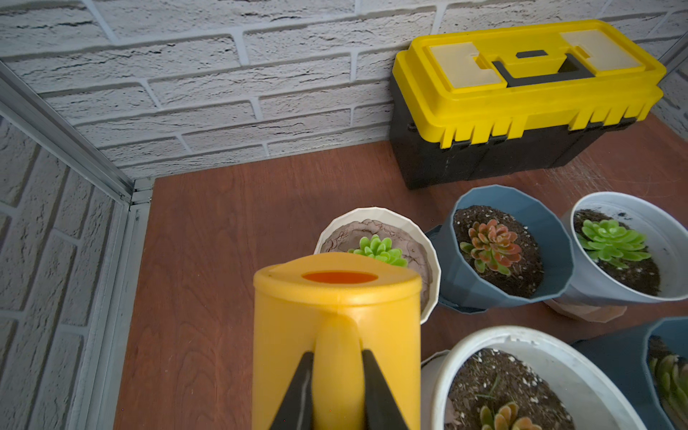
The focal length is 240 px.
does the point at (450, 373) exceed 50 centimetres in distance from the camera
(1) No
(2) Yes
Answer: 1
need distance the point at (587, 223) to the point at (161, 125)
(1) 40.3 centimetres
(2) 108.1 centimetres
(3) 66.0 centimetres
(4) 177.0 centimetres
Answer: 3
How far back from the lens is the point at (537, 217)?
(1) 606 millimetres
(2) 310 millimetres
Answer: 2
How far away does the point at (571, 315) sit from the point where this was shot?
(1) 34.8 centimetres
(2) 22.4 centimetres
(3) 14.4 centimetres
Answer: 1
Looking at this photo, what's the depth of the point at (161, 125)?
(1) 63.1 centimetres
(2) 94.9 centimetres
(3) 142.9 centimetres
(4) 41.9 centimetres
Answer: 4
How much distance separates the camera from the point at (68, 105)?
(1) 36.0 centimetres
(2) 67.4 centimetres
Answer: 1
